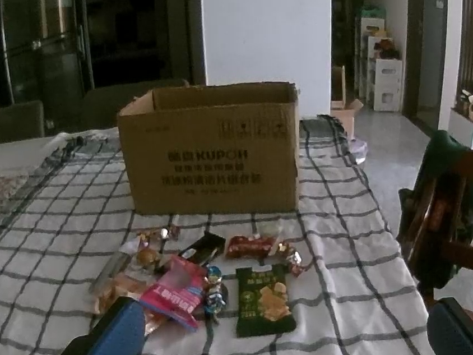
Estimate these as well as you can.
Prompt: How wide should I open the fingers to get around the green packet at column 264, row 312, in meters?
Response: 0.046 meters

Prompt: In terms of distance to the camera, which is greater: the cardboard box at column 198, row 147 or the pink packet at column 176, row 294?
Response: the cardboard box

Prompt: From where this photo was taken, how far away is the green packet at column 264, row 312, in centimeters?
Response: 30.2 centimeters

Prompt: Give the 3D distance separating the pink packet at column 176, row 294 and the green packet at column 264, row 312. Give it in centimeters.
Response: 8.2 centimeters

